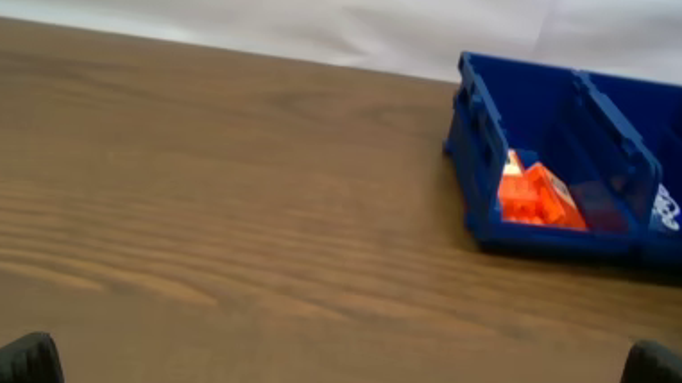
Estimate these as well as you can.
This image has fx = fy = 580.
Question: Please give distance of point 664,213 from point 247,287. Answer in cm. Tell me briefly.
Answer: About 32.0 centimetres apart.

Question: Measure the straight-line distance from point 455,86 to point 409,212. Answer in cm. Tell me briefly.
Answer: Around 23.8 centimetres.

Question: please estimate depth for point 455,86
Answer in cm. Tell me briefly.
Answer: Its depth is about 60.6 centimetres.

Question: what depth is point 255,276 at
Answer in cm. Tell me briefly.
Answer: Roughly 34.2 centimetres.

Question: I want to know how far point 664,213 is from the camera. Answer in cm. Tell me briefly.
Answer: It's 44.3 centimetres away.

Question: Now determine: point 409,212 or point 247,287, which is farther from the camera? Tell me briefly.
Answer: The more distant is point 409,212.

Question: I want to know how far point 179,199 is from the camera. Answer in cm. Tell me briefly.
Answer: Point 179,199 sits about 38.8 centimetres away.

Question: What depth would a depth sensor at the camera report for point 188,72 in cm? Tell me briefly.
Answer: It's roughly 54.2 centimetres from the lens.

